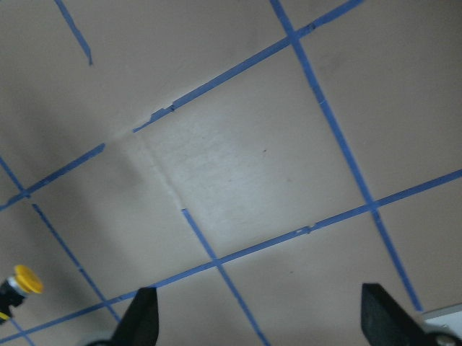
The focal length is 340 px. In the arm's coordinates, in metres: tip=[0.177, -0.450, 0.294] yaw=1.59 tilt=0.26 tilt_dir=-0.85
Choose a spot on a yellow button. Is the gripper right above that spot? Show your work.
Yellow button: at (27, 280)
Where the gripper would land: (287, 153)
Offset right in the picture ≈ -0.323 m
Offset up in the picture ≈ -0.147 m
Picture right, in the arm's axes = (cos(yaw), sin(yaw)) = (cos(1.59), sin(1.59)) = (-0.019, 1.000)
Picture up, in the arm's axes = (-sin(yaw), cos(yaw)) = (-1.000, -0.019)
Move = offset right · picture right + offset up · picture up = -0.323 · (-0.019, 1.000) + (-0.147) · (-1.000, -0.019) = (0.153, -0.320) m
Target = tip + move = (0.177, -0.450) + (0.153, -0.320) = (0.330, -0.770) m
Distance to move = √(0.153² + (-0.320)²) = 0.355 m
Lined up (within 0.02 m)? 0.355 ≥ 0.02, so no
